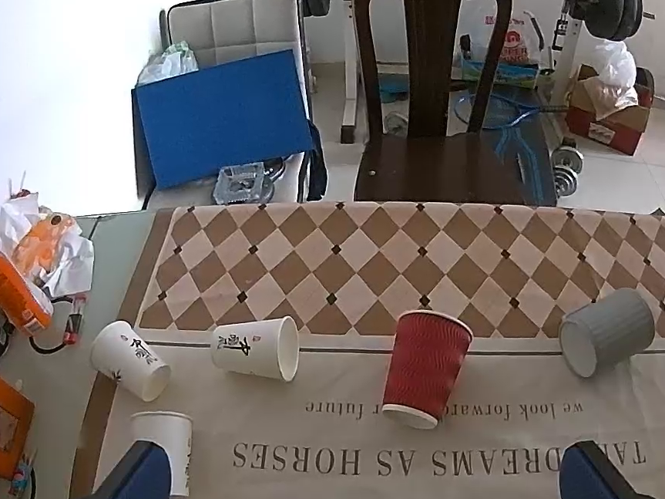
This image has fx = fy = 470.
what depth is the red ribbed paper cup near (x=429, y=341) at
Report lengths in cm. About 50.8 cm.
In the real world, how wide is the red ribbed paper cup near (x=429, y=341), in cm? About 7.5 cm.
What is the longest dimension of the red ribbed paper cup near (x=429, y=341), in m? About 0.124 m.
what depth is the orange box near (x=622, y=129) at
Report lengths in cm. About 188.9 cm.
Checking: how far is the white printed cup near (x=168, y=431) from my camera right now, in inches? About 18.3 in.
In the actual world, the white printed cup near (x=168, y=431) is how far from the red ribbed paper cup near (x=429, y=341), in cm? About 29.9 cm.
